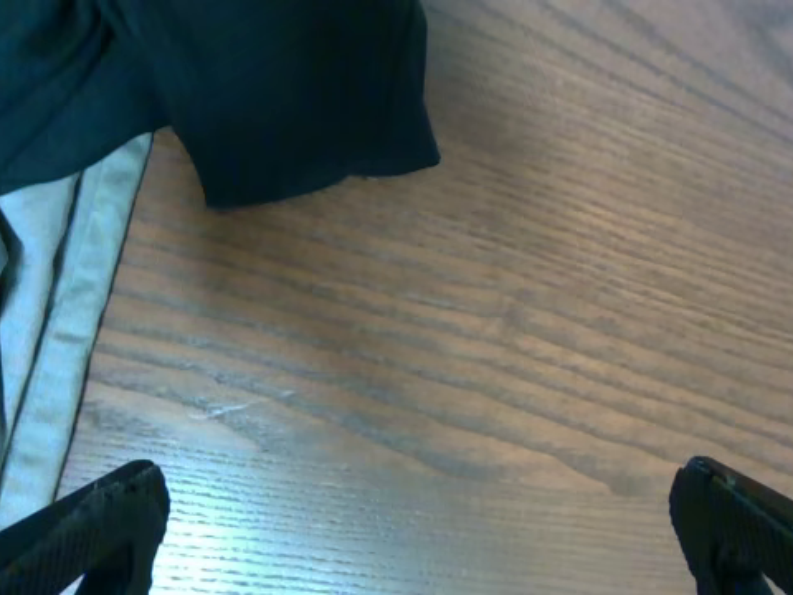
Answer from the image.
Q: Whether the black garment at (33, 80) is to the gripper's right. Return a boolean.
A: false
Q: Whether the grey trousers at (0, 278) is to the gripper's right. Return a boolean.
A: false
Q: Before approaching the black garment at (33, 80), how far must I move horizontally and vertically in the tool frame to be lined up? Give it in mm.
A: 117 mm left; 61 mm up
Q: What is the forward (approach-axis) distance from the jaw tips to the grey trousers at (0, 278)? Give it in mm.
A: 85 mm
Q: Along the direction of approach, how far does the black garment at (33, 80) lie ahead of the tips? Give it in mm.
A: 102 mm
